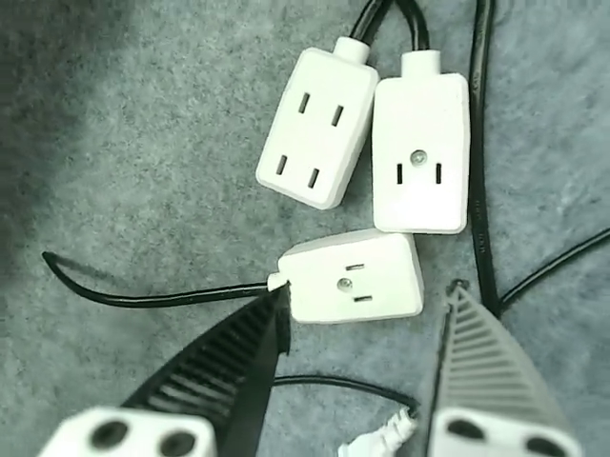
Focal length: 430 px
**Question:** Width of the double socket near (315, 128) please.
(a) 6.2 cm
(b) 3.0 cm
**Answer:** b

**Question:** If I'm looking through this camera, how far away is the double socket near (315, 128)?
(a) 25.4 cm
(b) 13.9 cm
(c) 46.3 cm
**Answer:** b

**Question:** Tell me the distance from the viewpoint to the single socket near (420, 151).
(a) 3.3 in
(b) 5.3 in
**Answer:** b

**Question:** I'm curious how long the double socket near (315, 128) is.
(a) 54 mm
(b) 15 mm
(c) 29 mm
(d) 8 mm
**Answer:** a

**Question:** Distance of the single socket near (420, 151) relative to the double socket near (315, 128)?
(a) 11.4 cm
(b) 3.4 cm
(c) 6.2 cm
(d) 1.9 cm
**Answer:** b

